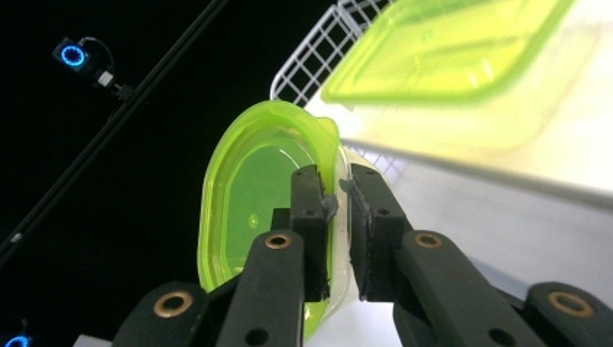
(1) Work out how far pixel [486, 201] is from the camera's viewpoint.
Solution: 35.1 cm
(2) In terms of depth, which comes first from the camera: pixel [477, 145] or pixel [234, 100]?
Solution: pixel [477, 145]
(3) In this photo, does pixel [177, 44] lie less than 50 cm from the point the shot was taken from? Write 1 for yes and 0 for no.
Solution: 0
